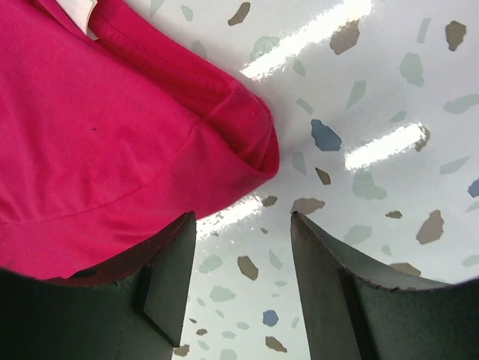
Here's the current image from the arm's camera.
(1) Give me the side offset to the cloth at (127,134), measured from the fingertips. Report lengths in m.
Solution: left 0.071
(2) In the approach direction, what's the distance between the fingertips and the cloth at (127,134)? Report lengths in m. Number only.
Solution: 0.057
